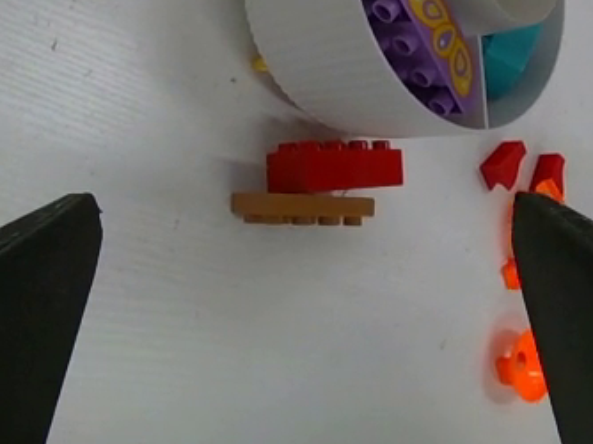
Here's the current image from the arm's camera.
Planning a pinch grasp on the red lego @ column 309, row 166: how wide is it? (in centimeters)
2.5cm
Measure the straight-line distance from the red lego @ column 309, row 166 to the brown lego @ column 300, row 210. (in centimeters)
2.1cm
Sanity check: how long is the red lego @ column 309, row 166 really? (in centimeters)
7.0cm
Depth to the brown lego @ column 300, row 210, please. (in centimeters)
31.7cm
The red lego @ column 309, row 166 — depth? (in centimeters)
31.8cm
